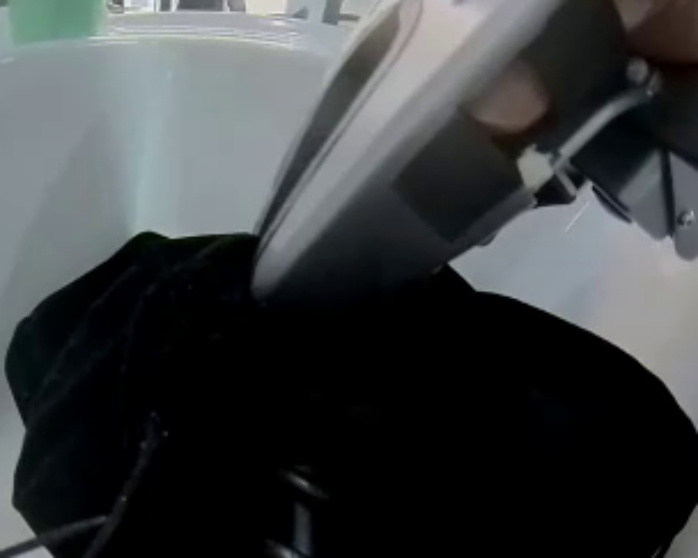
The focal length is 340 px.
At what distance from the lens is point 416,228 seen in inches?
2.67

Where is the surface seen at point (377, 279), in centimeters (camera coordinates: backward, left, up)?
(-7.7, -0.6, 0.0)

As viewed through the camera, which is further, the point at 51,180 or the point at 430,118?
the point at 51,180

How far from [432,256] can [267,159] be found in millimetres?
174

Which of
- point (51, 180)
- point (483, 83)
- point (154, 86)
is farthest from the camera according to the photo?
point (154, 86)

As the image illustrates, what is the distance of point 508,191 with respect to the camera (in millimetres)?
63

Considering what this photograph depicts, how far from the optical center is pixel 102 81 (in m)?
0.16

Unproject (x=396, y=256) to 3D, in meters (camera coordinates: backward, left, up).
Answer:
(-0.073, -0.010, 0.005)

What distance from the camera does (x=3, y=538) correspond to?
0.07 m

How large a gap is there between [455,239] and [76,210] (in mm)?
180

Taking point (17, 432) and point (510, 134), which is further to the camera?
point (17, 432)

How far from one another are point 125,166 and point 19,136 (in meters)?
0.07

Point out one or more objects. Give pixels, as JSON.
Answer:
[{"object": "black bag", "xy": [538, 455]}]

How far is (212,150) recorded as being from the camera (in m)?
0.21

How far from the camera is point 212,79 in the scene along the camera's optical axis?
0.20m

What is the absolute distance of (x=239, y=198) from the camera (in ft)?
0.74

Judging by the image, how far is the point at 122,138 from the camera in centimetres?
18.2

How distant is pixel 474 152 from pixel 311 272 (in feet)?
0.13
